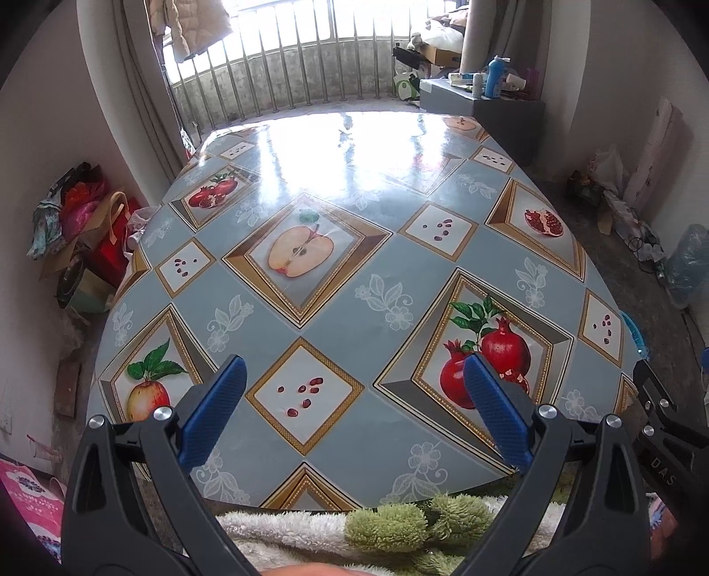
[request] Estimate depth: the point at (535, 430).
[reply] The depth of the point at (535, 430) is 0.061 metres.
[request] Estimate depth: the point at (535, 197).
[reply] The depth of the point at (535, 197) is 0.307 metres.
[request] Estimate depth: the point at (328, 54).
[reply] The depth of the point at (328, 54) is 1.617 metres.
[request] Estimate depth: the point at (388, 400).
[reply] The depth of the point at (388, 400) is 0.181 metres.
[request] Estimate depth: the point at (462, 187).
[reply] The depth of the point at (462, 187) is 0.321 metres.
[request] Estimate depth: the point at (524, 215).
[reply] The depth of the point at (524, 215) is 0.284 metres.
